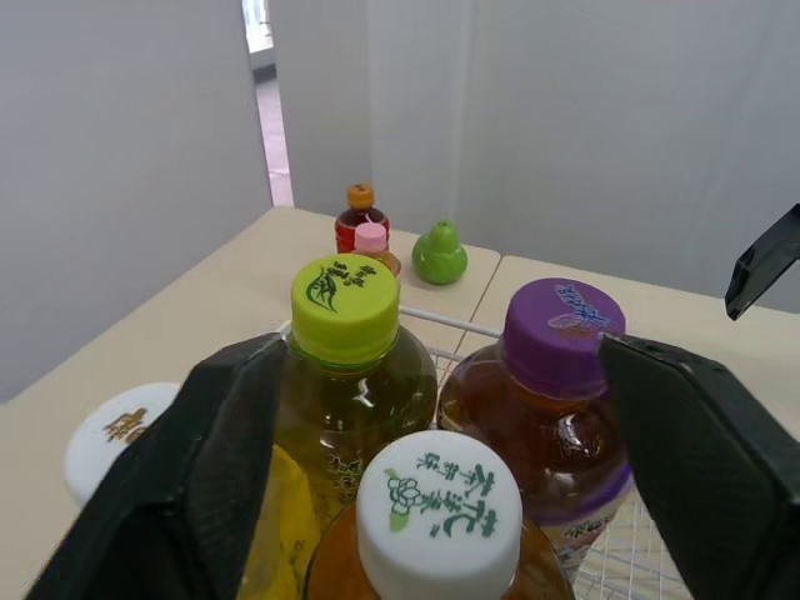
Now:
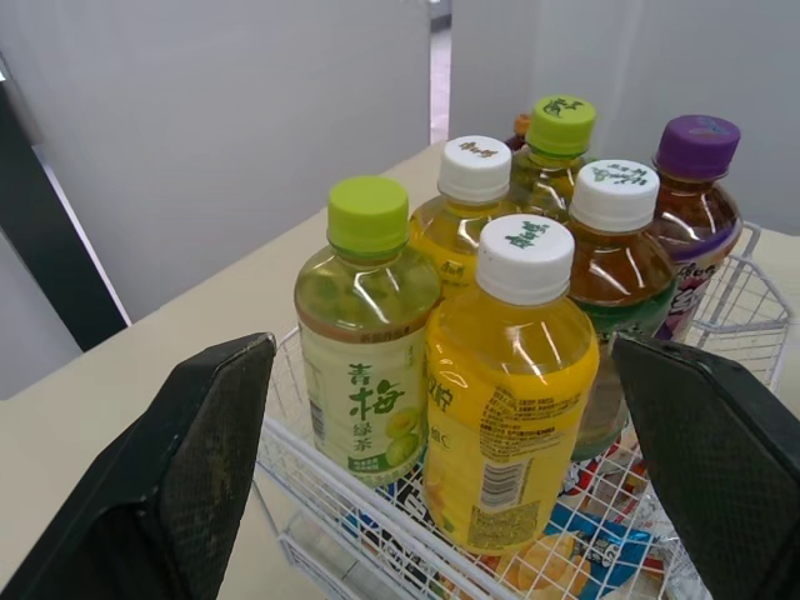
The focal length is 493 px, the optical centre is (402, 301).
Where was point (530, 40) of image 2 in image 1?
[363, 93]
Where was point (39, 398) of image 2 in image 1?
out of view
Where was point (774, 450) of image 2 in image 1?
on the gripper
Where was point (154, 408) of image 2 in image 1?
on the gripper
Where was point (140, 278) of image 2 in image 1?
out of view
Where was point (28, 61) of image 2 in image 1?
out of view
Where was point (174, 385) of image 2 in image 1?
on the gripper
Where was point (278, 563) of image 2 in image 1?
out of view
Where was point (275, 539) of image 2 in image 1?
out of view
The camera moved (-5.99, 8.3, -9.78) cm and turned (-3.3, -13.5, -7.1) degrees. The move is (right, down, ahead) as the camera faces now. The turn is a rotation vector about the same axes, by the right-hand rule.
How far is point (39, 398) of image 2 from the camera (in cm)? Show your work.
In image 1: out of view, so can't triangulate
Depth ≈ 50.7 cm
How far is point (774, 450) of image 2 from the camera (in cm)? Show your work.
In image 1: it moves with the camera, so can't triangulate
Depth ≈ 6.0 cm
